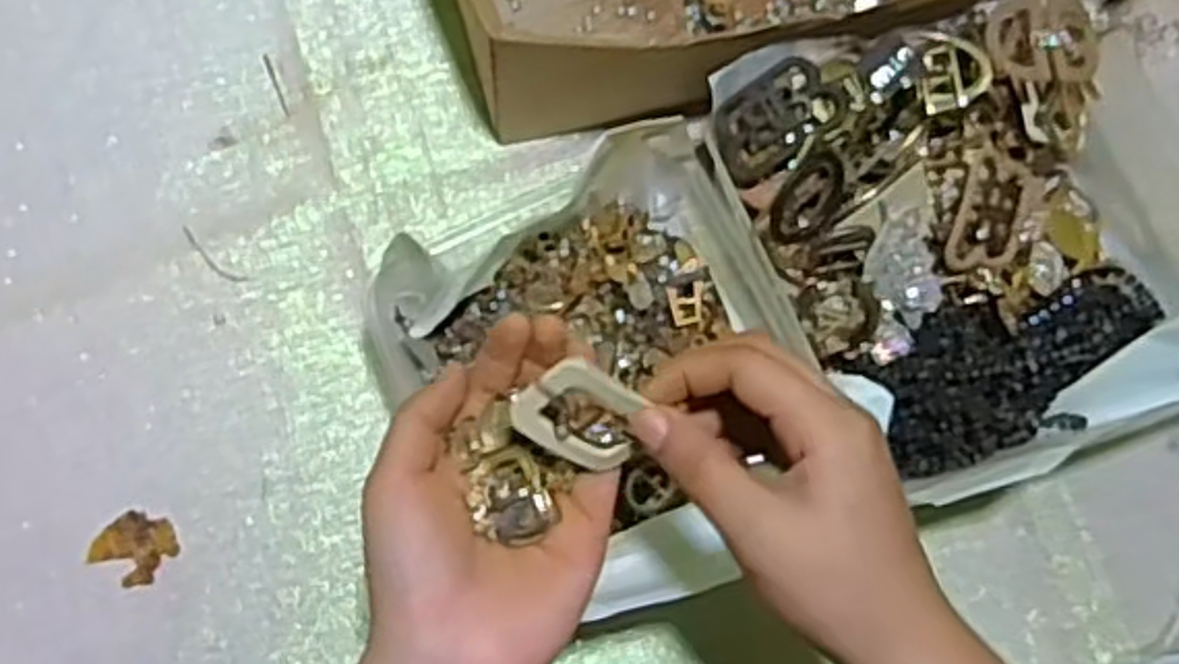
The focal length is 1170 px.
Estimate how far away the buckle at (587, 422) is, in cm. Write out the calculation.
Opposite edges: (515, 391), (625, 463)
Real size ~ 4.3 cm
Apparent size = sqrt((625 - 515)**2 + (463 - 391)**2) = 131 px
Depth = focal length * real size / apparent size = 1170 * 4.3 / 131 = 38.4 cm
